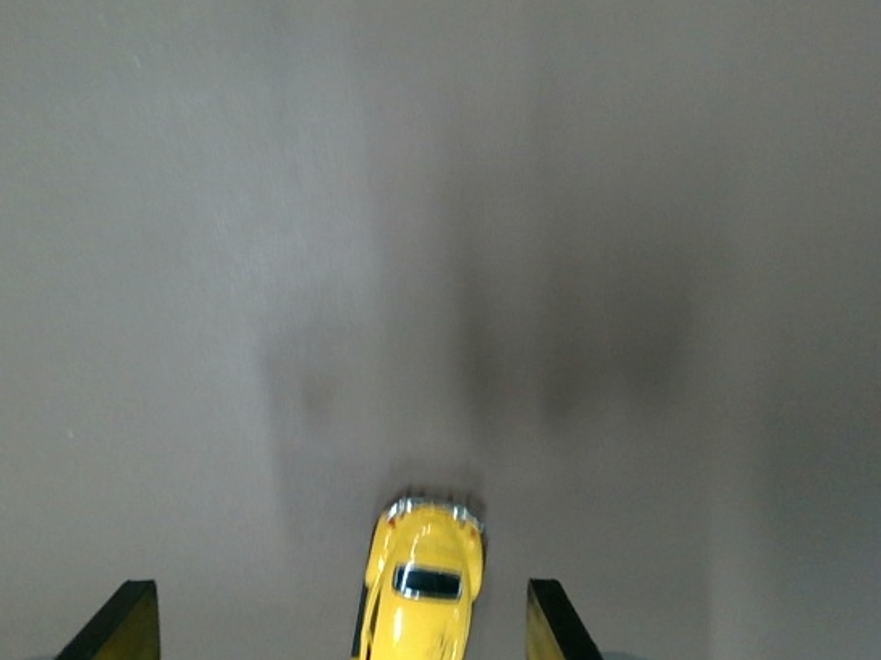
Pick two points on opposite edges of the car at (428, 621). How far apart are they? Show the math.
Physical size ≈ 4.2 cm
Endpoints: (359, 609), (469, 629)
Size in pixels = √((469 − 359)² + (629 − 609)²) = 112 px
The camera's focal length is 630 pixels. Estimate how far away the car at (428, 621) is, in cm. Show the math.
Depth = focal length × physical size / size in pixels = 630 × 4.2 / 112 = 23.6 cm
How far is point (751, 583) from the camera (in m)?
0.255
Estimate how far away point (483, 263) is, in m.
0.238
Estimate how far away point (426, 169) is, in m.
0.233
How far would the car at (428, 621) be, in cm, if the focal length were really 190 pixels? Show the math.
Depth = focal length × physical size / size in pixels = 190 × 4.2 / 112 = 7.1 cm
